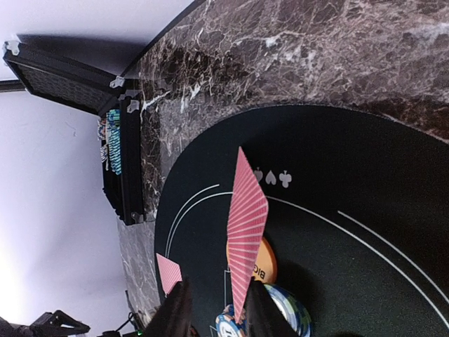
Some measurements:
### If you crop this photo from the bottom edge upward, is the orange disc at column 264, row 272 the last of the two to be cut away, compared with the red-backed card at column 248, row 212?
no

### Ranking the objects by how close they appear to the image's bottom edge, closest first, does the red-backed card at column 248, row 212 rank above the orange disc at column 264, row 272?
no

